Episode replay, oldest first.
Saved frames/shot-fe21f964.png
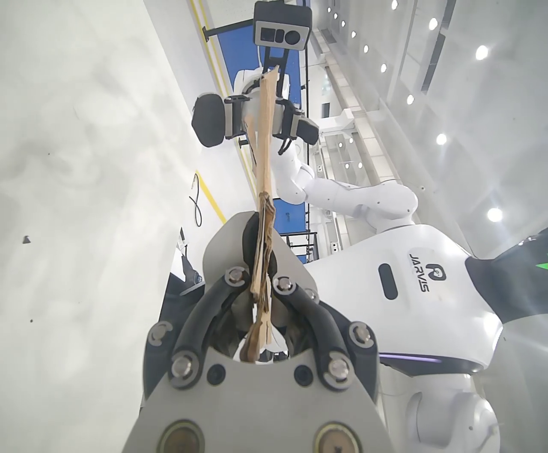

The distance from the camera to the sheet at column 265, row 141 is 0.1 meters.
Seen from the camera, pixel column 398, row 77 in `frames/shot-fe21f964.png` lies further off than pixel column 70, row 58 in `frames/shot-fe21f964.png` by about 4.1 meters.
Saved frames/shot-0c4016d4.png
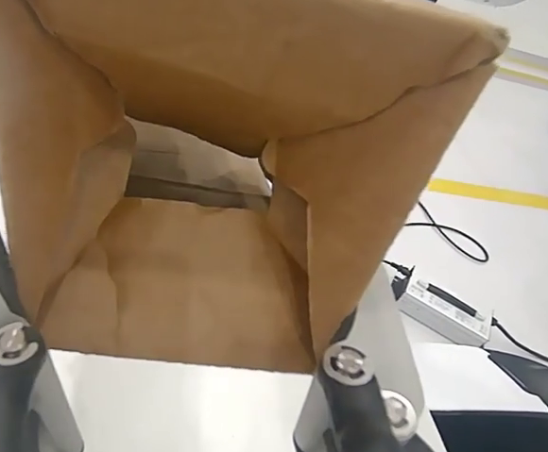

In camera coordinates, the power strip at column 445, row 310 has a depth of 1.3 meters.
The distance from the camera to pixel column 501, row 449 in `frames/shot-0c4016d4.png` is 0.7 meters.
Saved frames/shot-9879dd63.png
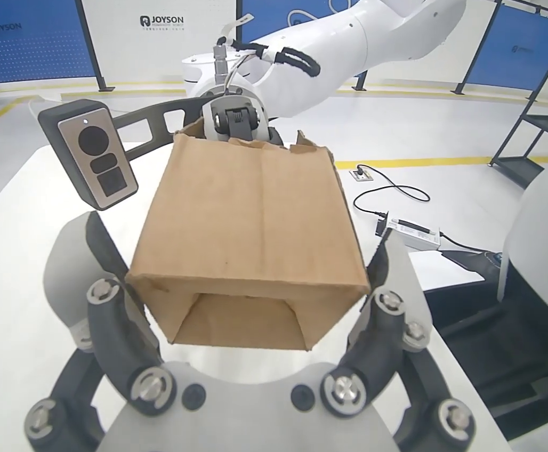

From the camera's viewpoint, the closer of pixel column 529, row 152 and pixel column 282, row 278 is pixel column 282, row 278.
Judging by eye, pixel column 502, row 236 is 1.4 meters from the camera.
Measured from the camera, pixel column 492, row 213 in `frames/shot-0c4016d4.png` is 2.0 meters away.
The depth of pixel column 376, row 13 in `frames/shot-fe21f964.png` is 4.4 meters.
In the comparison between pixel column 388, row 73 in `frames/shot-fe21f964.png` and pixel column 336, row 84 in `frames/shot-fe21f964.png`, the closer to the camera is pixel column 388, row 73 in `frames/shot-fe21f964.png`.
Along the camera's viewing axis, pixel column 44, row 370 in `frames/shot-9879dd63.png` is 0.2 meters out.
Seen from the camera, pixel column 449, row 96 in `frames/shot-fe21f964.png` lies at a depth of 3.4 meters.
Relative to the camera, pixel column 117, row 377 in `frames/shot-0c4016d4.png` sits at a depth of 0.3 meters.
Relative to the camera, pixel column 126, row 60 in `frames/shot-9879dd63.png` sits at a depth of 2.3 meters.
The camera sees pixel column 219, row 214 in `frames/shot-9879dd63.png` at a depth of 0.1 meters.
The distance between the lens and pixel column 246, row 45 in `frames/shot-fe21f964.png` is 2.3 meters.
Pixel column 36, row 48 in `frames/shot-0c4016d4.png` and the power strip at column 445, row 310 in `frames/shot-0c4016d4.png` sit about 1.4 meters from each other.
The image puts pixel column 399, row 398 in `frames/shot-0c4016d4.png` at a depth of 0.1 meters.
